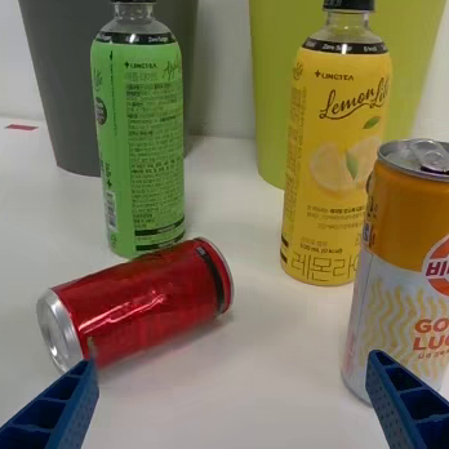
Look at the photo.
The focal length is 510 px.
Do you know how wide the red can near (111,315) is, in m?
about 0.048 m
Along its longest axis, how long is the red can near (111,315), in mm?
about 110 mm
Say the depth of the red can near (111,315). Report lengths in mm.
about 262 mm
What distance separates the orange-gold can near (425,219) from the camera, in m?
about 0.211 m
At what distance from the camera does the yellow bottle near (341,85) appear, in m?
about 0.302 m
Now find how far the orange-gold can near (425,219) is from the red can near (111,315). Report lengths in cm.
about 16.0 cm
